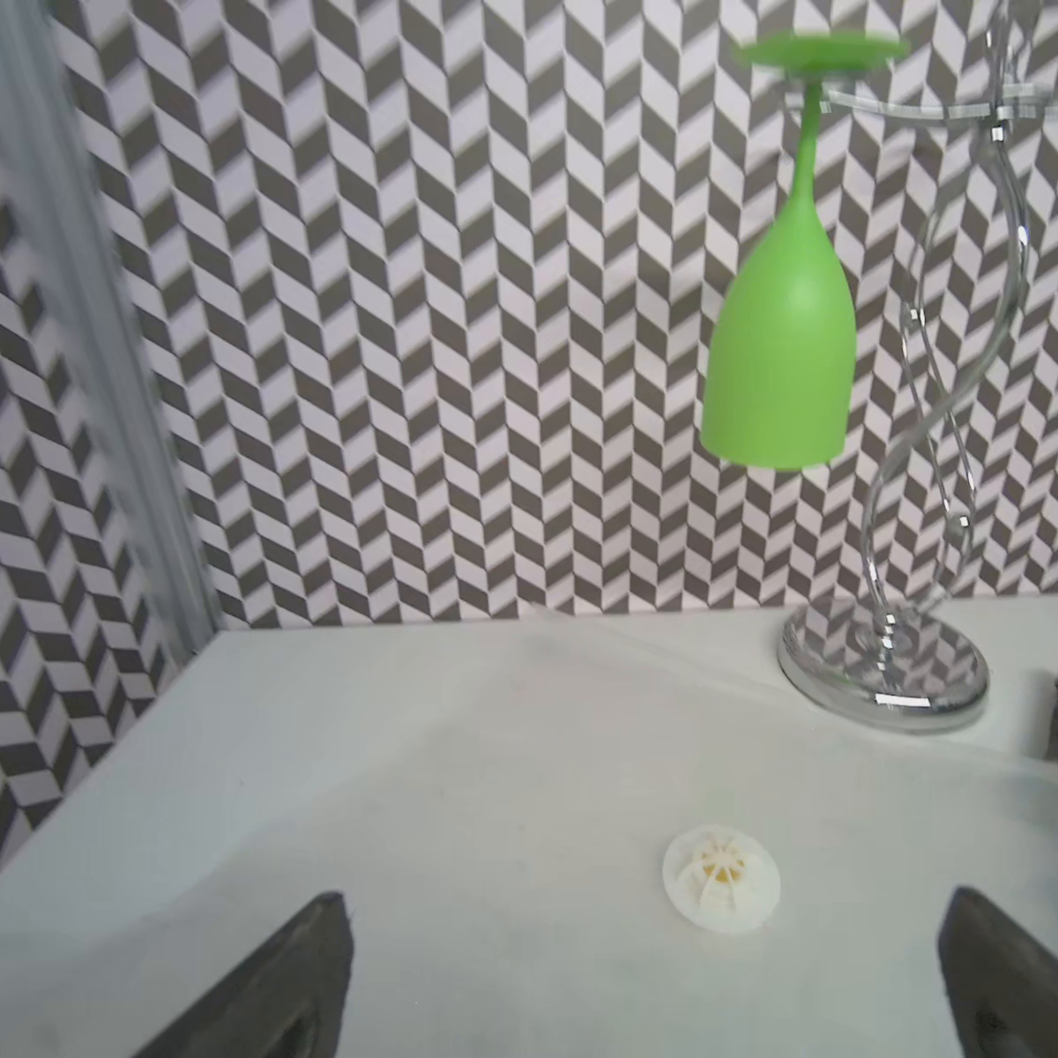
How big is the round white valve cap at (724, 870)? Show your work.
Real size ≈ 4.8 cm
Endpoints: (698, 924), (743, 833)
Size in pixels = sqrt((743 - 698)^2 + (924 - 833)^2) = 102 px
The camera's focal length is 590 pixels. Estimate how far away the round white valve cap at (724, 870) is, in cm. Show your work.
Distance = focal length * real size / size in pixels = 590 * 4.8 / 102 = 27.8 cm
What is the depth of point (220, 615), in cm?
47.8
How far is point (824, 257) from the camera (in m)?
0.287
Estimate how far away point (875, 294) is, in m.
0.450
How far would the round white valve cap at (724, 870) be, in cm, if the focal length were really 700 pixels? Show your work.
Distance = focal length * real size / size in pixels = 700 * 4.8 / 102 = 32.9 cm
